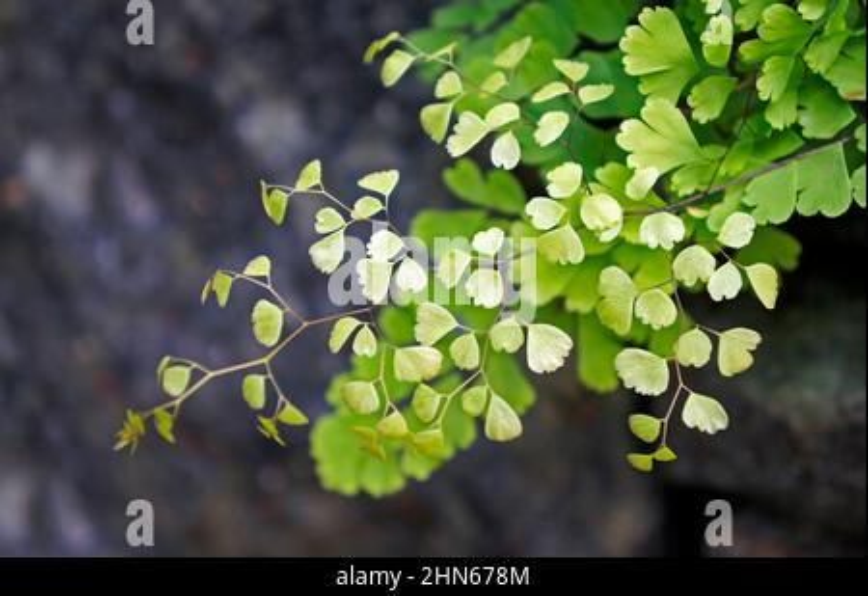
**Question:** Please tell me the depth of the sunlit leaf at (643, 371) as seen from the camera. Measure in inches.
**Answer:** 12.5

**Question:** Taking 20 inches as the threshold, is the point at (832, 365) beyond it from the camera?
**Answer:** nope

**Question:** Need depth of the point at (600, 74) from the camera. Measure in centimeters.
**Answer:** 36.2

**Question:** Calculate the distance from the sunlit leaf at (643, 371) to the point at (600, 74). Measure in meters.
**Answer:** 0.080

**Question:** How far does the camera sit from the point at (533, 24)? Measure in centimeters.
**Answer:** 38.1

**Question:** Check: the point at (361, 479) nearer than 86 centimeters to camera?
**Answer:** yep

